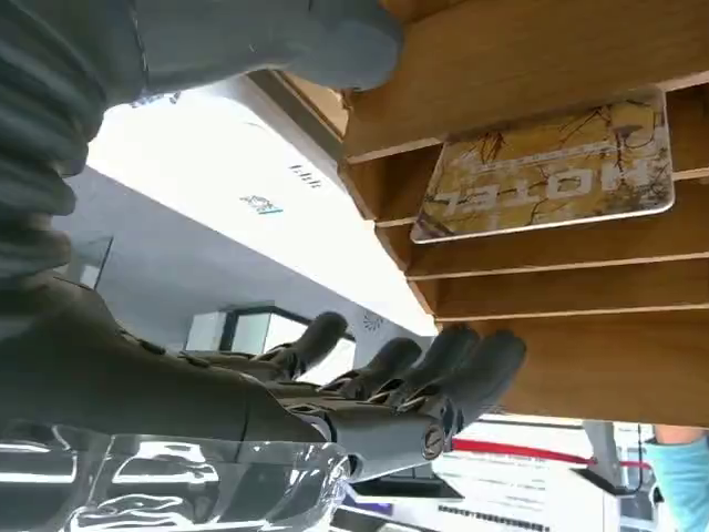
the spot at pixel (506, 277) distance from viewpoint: 18.1 centimeters.
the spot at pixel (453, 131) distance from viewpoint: 12.9 centimeters.
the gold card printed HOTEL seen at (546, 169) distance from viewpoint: 10.4 centimeters.
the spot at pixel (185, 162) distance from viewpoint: 28.5 centimeters.
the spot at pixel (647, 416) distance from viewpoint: 17.8 centimeters.
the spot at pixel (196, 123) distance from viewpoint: 24.1 centimeters.
